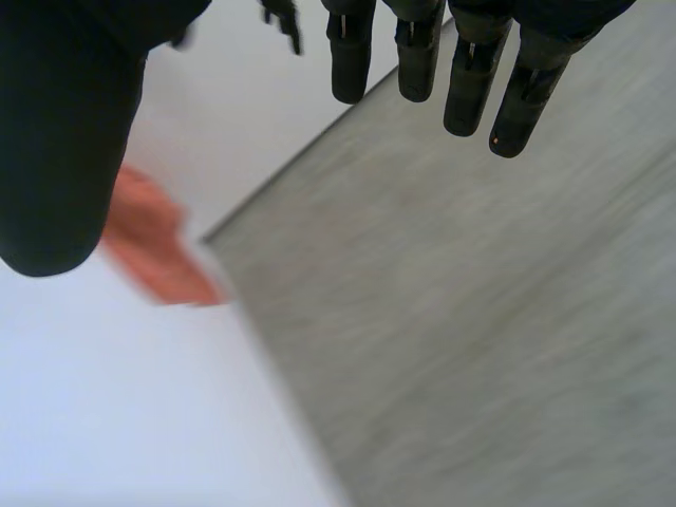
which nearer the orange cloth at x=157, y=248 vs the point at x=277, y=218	The orange cloth at x=157, y=248.
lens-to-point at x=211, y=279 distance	814 mm.
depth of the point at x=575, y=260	615 mm.
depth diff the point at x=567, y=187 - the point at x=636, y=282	102 mm.
